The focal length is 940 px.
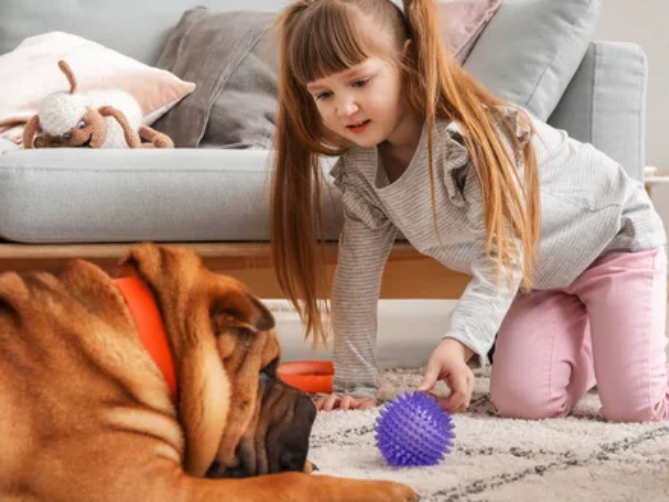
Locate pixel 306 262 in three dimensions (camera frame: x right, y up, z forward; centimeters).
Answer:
(-6, -3, 215)

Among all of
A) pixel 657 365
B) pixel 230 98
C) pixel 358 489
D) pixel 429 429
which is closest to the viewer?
pixel 358 489

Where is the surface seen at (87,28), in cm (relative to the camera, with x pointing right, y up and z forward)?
(-85, 76, 321)

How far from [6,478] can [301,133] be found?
1.08m

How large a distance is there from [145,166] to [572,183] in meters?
0.97

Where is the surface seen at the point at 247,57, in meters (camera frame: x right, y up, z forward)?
(-0.27, 0.61, 2.94)

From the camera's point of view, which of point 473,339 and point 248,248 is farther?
point 248,248

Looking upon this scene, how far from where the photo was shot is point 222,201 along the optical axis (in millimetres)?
2215

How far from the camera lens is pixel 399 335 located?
11.4 feet

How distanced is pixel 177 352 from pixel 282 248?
3.05 feet

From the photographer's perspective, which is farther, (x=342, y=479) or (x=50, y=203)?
(x=50, y=203)

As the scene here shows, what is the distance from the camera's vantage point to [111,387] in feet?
3.87

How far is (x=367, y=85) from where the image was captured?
1800 millimetres

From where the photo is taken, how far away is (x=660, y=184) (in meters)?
4.42

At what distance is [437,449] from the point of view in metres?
1.54

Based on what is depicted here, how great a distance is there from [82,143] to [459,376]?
1286 mm

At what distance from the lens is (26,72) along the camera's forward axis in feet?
9.42

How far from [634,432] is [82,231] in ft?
4.22

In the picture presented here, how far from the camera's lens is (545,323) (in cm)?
213

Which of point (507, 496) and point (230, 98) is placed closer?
point (507, 496)

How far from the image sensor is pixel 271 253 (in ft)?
7.45

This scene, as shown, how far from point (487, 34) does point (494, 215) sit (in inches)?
43.3

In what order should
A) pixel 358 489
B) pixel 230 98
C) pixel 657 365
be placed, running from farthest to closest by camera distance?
1. pixel 230 98
2. pixel 657 365
3. pixel 358 489
